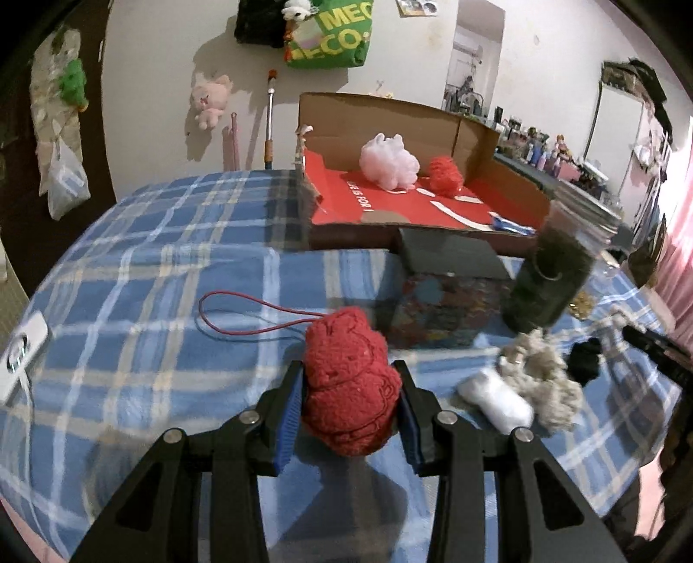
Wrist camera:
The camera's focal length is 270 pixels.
Distance between point <280, 182> and point <299, 415> please
[A] 593 millimetres [B] 213 millimetres [C] 127 millimetres [D] 355 millimetres
[D] 355 millimetres
Along the optical axis, what's the offset from point <195, 450> to point <357, 378>?
[A] 59 millimetres [B] 35 millimetres
[B] 35 millimetres
How far off is point <280, 182> from whoever took this picture?
[A] 772 millimetres [B] 361 millimetres
[B] 361 millimetres
Give me the depth of point <529, 416>.
[A] 246 millimetres [B] 116 millimetres [C] 55 millimetres
[B] 116 millimetres
What's the distance to point <299, 415> from the camera position?
[A] 163 millimetres [B] 96 millimetres
[B] 96 millimetres
Estimate, in the real 3D scene, the distance from point <529, 416> to point <208, 339>.
[A] 393 millimetres [B] 202 millimetres
[B] 202 millimetres
What's the camera's distance to point <208, 339>?
[A] 329 millimetres [B] 72 millimetres [C] 34 millimetres [D] 154 millimetres
[D] 154 millimetres
